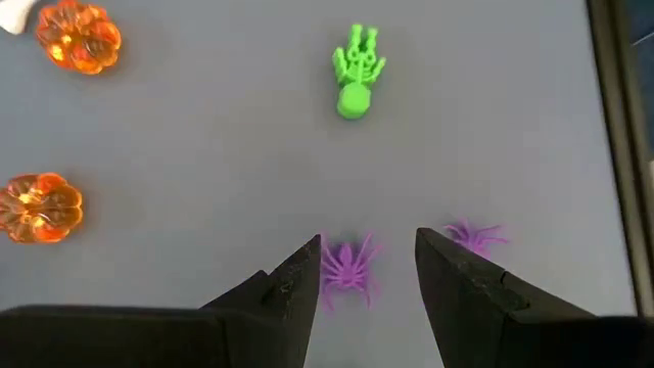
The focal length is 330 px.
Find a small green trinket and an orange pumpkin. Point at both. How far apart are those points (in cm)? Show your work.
Small green trinket: at (358, 65), depth: about 12.6 cm
Orange pumpkin: at (78, 35), depth: about 11.1 cm
Gap in the image plane: about 9.6 cm
Depth gap = 12.6 - 11.1 = 1.5 cm
Total distance = sqrt(gap in the image plane^2 + depth gap^2) = sqrt(9.6^2 + 1.5^2) = 9.7 cm
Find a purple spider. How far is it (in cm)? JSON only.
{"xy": [473, 238], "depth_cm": 14.4}
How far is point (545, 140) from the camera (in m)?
0.154
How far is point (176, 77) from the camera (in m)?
0.122
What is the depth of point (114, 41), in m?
0.114
